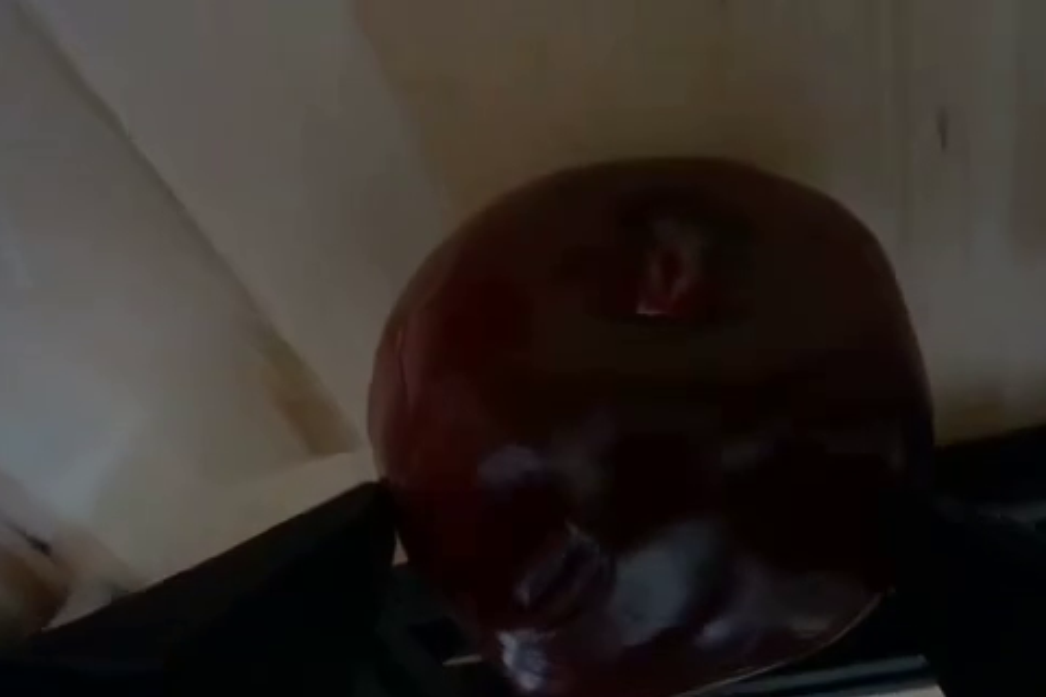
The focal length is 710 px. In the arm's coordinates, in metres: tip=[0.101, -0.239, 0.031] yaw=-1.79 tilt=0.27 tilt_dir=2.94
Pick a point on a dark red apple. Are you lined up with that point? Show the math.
Dark red apple: pixel (648, 393)
Where the gripper would land: (652, 521)
Offset right in the picture ~ -0.002 m
Offset up in the picture ~ 0.028 m
Picture right, in the arm's axes = (cos(yaw), sin(yaw)) = (cos(-1.79), sin(-1.79)) = (-0.217, -0.976)
Picture up, in the arm's axes = (-sin(yaw), cos(yaw)) = (0.976, -0.217)
Move = offset right * picture right + offset up * picture up = -0.002 * (-0.217, -0.976) + 0.028 * (0.976, -0.217) = (0.028, -0.004) m
Target = tip + move = (0.101, -0.239) + (0.028, -0.004) = (0.129, -0.243) m
Distance to move = sqrt(0.028**2 + (-0.004)**2) = 0.028 m
Lined up (within 0.02 m)? 0.028 >= 0.02, so no
